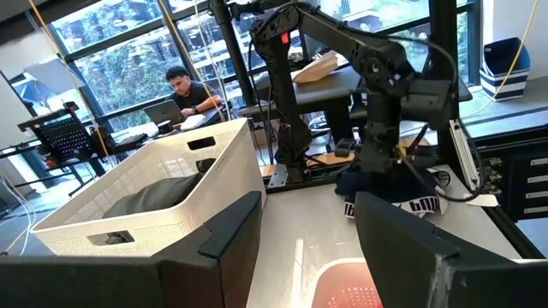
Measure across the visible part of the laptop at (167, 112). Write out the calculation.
Real span ≈ 26.6 cm
Opposite edges: (151, 118), (180, 109)
Span in pixels = √((180 - 151)² + (118 - 109)²) = 30 px
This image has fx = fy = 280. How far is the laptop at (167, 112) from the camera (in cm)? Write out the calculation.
Depth = focal length × real span / span in pixels = 280 × 26.6 / 30 = 248.3 cm
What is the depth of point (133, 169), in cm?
66.1
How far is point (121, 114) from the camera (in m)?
3.65
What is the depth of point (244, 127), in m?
0.63
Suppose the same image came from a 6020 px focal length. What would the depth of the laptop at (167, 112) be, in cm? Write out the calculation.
Depth = focal length × real span / span in pixels = 6020 × 26.6 / 30 = 5337.7 cm
